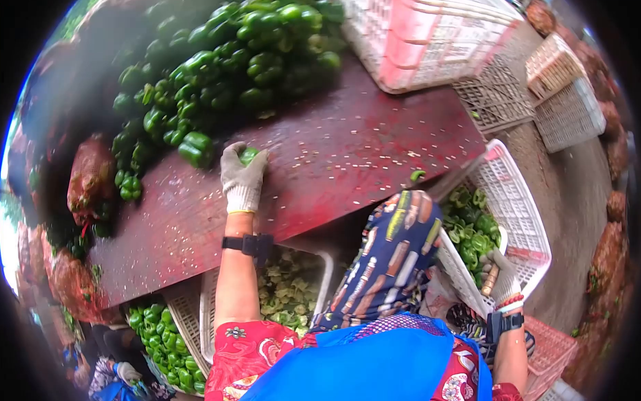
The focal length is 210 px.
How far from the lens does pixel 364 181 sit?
0.427 m

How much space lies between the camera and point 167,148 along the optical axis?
49.9 centimetres

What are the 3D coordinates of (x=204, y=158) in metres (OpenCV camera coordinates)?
(-0.272, -0.101, 0.436)

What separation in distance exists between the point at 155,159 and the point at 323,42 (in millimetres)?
579

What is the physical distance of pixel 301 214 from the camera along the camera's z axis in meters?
0.434

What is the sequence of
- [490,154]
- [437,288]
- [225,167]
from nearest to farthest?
[225,167], [490,154], [437,288]

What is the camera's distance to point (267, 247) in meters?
0.403

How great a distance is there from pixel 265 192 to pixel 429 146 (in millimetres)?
379

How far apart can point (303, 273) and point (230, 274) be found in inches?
15.84

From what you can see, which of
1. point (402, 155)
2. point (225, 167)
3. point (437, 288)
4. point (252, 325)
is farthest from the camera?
point (437, 288)

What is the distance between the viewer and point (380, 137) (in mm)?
435

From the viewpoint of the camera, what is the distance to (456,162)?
0.404 metres

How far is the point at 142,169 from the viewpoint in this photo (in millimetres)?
505

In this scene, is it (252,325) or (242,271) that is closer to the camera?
(252,325)

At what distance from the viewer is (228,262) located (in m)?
0.322

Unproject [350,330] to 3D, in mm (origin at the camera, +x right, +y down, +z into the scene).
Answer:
(48, 205, 287)

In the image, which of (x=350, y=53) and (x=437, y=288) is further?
(x=437, y=288)

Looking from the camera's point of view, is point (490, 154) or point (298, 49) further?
point (490, 154)

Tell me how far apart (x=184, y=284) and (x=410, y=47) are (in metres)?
0.993

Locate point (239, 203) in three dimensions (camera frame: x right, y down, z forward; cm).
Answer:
(-14.4, 0.4, 35.8)

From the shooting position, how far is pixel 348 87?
1.509 ft

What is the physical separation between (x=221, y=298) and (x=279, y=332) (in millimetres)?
114

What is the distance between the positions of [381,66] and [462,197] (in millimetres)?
559
